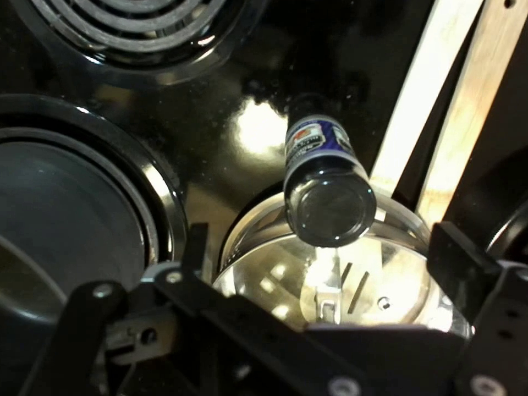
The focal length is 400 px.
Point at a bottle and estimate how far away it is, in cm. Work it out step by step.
Location: (330, 199)
Opposite edges: (286, 172), (366, 172)
Apparent size = 366 - 286 = 80 px
True size: about 3.9 cm
Distance = focal length * true size / apparent size = 400 * 3.9 / 80 = 19.5 cm
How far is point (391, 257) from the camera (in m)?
0.320
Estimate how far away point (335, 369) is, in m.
0.073
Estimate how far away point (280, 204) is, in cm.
30.9
